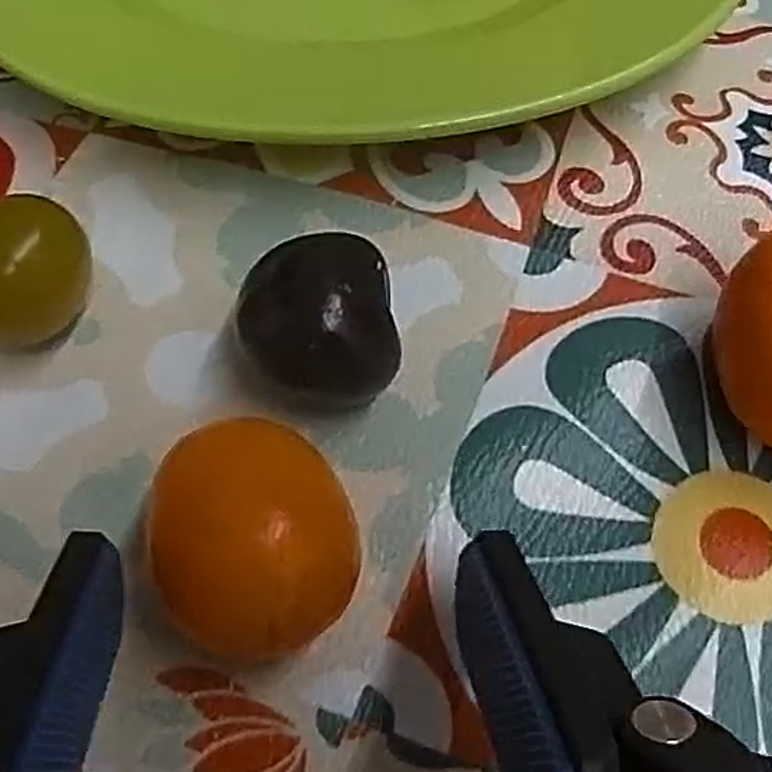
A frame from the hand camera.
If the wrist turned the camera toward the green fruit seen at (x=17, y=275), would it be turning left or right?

left

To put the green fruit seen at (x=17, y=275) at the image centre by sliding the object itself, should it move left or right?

right

